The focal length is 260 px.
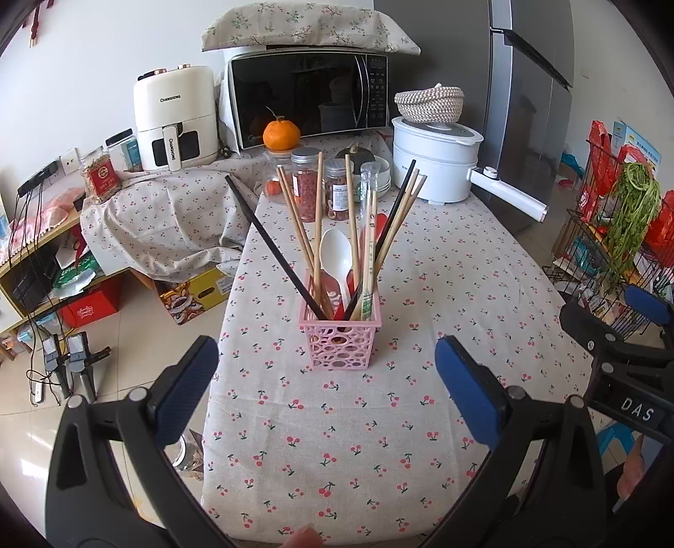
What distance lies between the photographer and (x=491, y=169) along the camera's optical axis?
18.32 inches

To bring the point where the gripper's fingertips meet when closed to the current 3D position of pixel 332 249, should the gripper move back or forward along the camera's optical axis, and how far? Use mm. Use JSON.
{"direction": "forward", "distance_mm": 135}

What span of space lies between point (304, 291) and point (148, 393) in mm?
186

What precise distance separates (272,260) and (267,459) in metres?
0.319

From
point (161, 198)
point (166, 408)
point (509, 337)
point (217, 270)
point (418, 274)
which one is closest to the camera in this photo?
point (166, 408)

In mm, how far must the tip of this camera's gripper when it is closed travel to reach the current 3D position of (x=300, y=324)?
102

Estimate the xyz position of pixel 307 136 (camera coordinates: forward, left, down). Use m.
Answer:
(0.638, 0.048, -0.345)

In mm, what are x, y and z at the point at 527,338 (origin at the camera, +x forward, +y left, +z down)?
(288, -302, 110)

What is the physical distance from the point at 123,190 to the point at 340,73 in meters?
0.662

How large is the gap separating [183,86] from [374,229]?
1.971 ft

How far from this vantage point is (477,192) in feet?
2.137

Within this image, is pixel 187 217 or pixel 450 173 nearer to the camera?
pixel 450 173

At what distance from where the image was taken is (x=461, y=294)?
0.371 m

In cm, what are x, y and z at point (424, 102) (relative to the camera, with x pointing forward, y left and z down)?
(47.2, -22.3, -36.7)

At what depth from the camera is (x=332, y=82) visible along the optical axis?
22.06 inches

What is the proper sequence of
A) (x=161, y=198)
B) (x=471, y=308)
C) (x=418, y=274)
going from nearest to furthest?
1. (x=471, y=308)
2. (x=418, y=274)
3. (x=161, y=198)

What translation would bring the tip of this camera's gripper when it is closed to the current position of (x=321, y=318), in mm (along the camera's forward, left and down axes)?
(126, 4, 18)

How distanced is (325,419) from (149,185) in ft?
2.156

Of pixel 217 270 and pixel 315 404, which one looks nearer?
pixel 315 404

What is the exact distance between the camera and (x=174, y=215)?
0.576 metres

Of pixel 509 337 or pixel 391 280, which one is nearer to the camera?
pixel 509 337

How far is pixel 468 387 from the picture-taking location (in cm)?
7.5

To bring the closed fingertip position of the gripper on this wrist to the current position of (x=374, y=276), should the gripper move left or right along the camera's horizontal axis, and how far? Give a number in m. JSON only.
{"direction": "right", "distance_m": 0.049}

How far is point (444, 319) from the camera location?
33.7cm

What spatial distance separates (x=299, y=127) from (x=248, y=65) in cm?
22.0

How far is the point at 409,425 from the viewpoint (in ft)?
0.757

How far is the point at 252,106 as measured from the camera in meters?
0.517
